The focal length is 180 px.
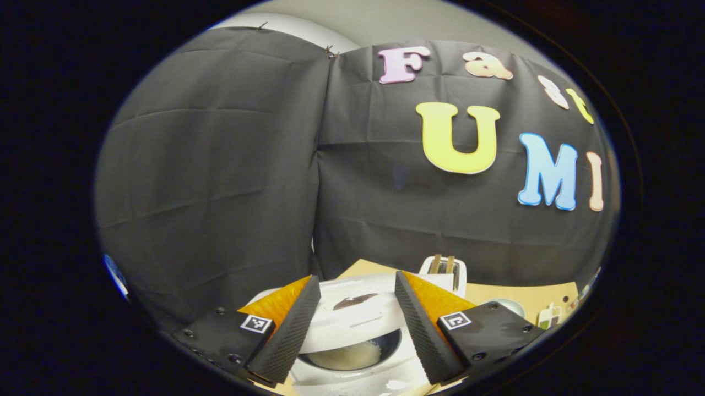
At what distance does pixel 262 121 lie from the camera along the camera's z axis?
0.629 m

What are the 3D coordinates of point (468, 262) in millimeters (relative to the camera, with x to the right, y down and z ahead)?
(474, 289, 574)

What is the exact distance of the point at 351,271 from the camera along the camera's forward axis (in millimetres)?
690

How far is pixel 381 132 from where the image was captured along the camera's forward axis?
2.345 feet

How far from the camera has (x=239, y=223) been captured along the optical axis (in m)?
0.625

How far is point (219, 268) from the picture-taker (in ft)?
1.783

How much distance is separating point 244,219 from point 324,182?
45.4cm

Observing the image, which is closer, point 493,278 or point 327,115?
point 493,278

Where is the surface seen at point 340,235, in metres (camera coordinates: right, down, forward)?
(-0.071, 0.203, 0.892)

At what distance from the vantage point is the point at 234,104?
1.619 feet

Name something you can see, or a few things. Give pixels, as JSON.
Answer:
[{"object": "opened rice cooker", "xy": [353, 352]}]

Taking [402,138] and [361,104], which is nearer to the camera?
[402,138]

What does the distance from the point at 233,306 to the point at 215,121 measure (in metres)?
0.959

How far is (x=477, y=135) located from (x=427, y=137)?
205 mm

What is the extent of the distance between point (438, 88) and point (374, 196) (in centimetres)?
63.1

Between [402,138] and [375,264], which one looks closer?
[402,138]

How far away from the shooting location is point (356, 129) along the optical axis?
0.783 meters

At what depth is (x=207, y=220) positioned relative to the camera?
1.663 feet
